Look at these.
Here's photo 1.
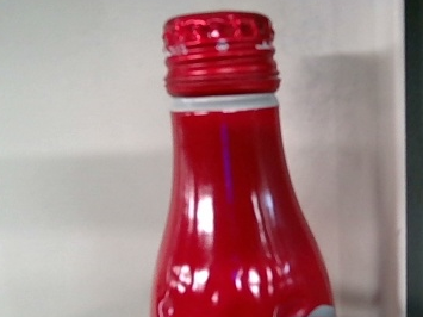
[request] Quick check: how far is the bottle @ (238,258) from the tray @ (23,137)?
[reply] 15 cm
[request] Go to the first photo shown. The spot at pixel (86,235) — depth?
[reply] 21 cm
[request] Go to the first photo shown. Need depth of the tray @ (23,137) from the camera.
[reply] 22 cm
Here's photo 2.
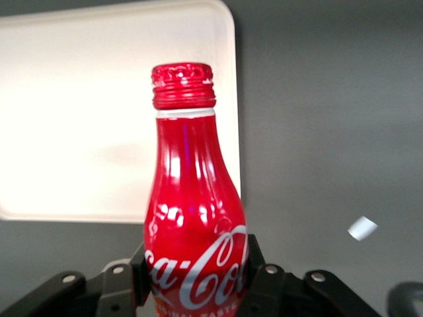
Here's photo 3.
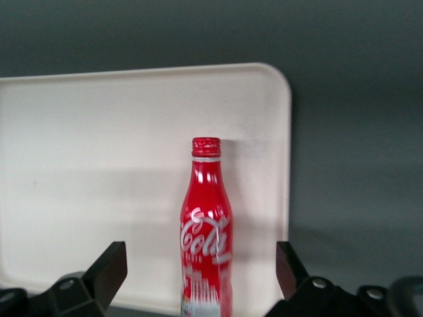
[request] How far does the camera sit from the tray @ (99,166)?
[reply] 32 cm
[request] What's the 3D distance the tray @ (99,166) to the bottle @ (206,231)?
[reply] 17 cm
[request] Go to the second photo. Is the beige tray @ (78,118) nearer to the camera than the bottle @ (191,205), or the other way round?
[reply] the bottle
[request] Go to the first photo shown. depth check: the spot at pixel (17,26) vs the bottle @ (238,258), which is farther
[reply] the spot at pixel (17,26)
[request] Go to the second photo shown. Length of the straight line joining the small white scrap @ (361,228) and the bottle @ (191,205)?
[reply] 29 cm
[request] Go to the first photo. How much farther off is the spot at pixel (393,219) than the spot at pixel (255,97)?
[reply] 7 cm
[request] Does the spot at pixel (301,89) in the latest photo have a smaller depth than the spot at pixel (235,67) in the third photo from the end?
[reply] no
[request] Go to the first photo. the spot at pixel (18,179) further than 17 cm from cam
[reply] yes
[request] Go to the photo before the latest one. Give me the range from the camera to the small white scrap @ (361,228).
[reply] 31 cm
